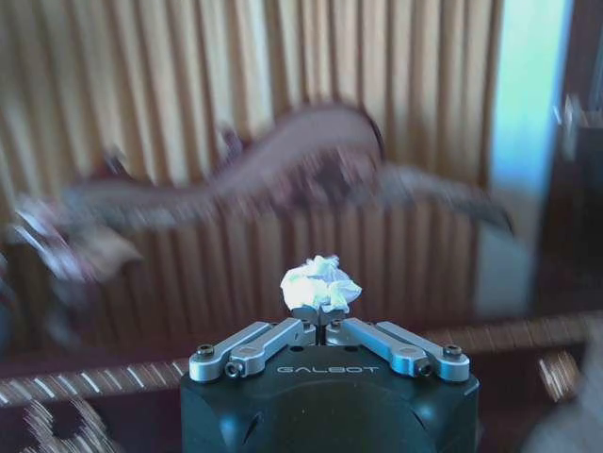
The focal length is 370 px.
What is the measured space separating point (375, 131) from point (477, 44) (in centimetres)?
115.5

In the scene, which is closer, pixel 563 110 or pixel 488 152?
pixel 563 110

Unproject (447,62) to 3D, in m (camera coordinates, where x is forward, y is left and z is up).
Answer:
(2.411, -0.987, 1.093)

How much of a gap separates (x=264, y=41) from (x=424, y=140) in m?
1.232

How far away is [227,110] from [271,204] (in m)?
0.955

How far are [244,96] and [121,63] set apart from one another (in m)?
0.746

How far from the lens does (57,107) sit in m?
2.206

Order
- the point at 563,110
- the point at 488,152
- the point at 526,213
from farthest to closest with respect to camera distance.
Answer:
the point at 488,152
the point at 526,213
the point at 563,110

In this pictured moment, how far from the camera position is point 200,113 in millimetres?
2301

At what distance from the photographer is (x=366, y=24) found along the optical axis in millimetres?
2292

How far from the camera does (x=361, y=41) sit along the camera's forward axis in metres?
2.318

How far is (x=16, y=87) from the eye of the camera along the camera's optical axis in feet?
7.036

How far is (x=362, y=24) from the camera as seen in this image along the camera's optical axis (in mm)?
2291

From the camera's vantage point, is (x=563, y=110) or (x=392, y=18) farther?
(x=392, y=18)

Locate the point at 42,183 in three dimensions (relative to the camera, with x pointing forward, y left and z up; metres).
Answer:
(2.332, 1.626, 0.288)

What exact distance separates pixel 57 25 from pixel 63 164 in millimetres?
799

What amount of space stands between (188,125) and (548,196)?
6.644ft

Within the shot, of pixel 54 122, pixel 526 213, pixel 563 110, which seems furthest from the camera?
pixel 54 122

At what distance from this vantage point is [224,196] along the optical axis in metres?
1.806

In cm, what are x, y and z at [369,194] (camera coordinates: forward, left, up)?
(145.9, -28.6, 13.4)

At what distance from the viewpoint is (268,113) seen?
2270 millimetres

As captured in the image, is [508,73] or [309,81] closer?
[508,73]

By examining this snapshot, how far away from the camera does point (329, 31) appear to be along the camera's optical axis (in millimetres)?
2282
